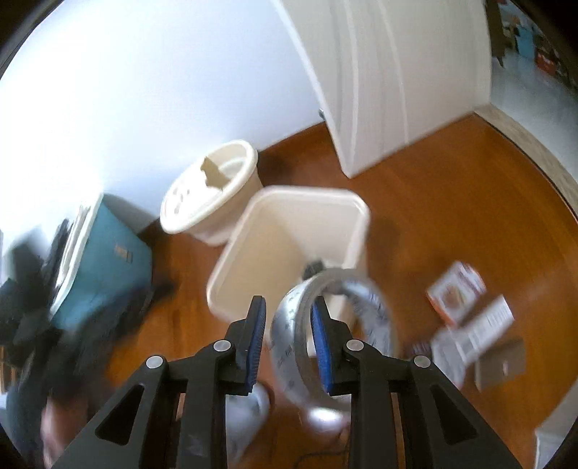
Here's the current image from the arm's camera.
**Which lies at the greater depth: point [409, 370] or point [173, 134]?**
Point [173, 134].

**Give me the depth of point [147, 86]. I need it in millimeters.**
About 448 millimetres.

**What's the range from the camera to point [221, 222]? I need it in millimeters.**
About 624 millimetres.

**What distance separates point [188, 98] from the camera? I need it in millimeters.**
About 541 millimetres.

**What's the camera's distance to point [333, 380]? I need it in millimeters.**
About 67 millimetres.

